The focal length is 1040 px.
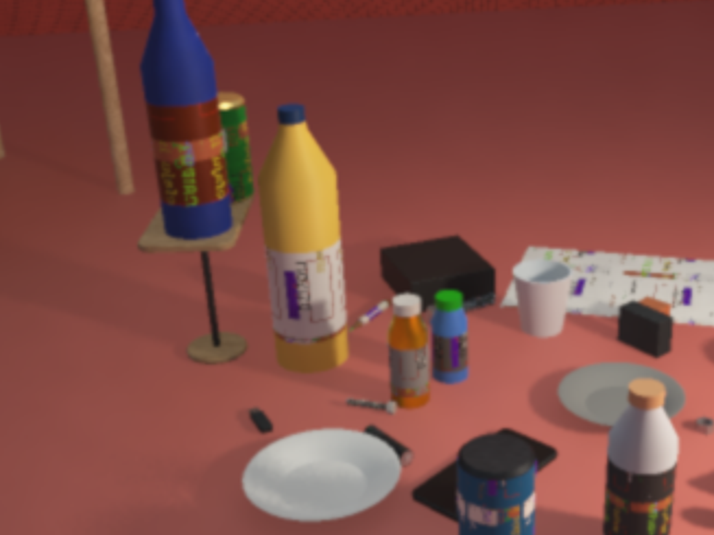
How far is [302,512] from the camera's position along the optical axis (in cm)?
98.8

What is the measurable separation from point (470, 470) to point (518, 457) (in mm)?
43

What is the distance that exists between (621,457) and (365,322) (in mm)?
545

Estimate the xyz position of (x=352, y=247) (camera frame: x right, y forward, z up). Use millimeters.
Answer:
(-3, 1595, 29)

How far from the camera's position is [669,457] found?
2.779 ft

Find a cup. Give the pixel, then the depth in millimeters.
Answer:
(542, 298), 1262 millimeters

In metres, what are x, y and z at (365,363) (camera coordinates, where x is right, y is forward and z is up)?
(0.013, 1.259, -0.117)

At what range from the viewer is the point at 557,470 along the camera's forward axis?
102.9cm

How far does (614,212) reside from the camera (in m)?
1.669

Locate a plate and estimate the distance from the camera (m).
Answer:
(322, 474), 1.046 m

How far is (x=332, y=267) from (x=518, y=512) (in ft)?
1.468

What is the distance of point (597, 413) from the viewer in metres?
1.113

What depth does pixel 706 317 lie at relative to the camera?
1312mm

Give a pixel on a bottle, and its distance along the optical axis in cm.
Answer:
(182, 112), 111.4 cm

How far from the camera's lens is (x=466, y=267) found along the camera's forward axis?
139.1 cm

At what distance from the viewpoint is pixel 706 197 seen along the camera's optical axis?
5.614 ft
